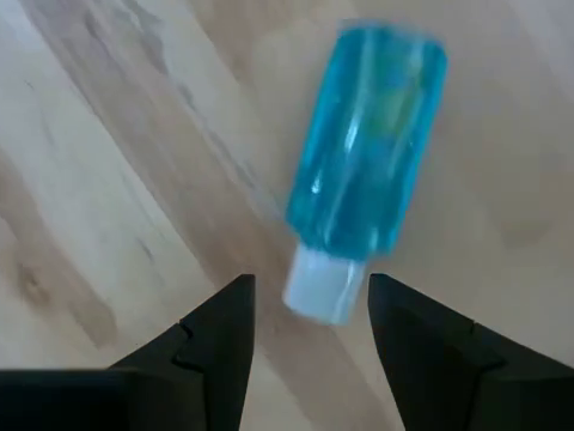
Measured from the camera, the small blue bottle @ column 367, row 144 is eleven centimetres away.
The distance from the camera to the spot at column 35, row 225 is thirteen centimetres.
In camera coordinates, the spot at column 499, row 192 has a depth of fourteen centimetres.
The spot at column 404, row 364 is at a depth of eight centimetres.
The camera is separated from the spot at column 441, row 216 by fourteen centimetres.
The distance between the lens and the spot at column 11, row 263 is thirteen centimetres.
In this image, the depth of the spot at column 324, row 210 is roughly eleven centimetres.
The camera sees the spot at column 268, row 240 at a depth of fourteen centimetres.
